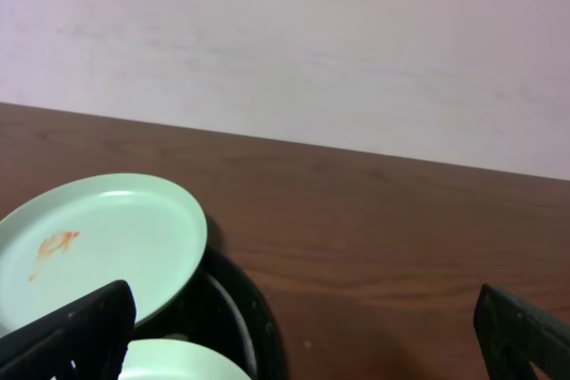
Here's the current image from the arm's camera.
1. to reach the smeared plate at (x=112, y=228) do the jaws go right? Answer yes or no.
No
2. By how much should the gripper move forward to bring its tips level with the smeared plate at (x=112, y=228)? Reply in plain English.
Ignoring sideways offset, the smeared plate at (x=112, y=228) is ahead of the fingertips along the gripper's pointing direction by 8.4 inches.
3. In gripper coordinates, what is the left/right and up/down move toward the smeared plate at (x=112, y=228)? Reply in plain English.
In the tool frame, pointing the fingers straight at the smeared plate at (x=112, y=228) calls for a shift of 7.2 inches to the left and 4.1 inches down.
